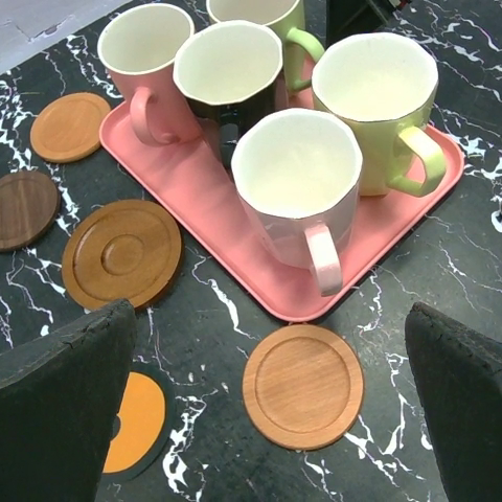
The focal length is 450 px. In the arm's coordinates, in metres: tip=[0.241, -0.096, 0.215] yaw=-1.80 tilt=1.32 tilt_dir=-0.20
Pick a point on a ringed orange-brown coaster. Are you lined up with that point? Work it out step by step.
Ringed orange-brown coaster: pixel (304, 379)
Going straight down, the gripper lands at: (303, 397)
Offset right in the picture ≈ 0.001 m
Offset up in the picture ≈ 0.014 m
Picture right, in the arm's axes = (cos(yaw), sin(yaw)) = (cos(-1.80), sin(-1.80)) = (-0.227, -0.974)
Picture up, in the arm's axes = (-sin(yaw), cos(yaw)) = (0.974, -0.227)
Move = offset right × picture right + offset up × picture up = 0.001 × (-0.227, -0.974) + 0.014 × (0.974, -0.227) = (0.013, -0.004) m
Target = tip + move = (0.241, -0.096) + (0.013, -0.004) = (0.254, -0.100) m
Distance to move = √(0.013² + (-0.004)²) = 0.014 m
Lined up (within 0.02 m)? 0.014 < 0.02, so yes
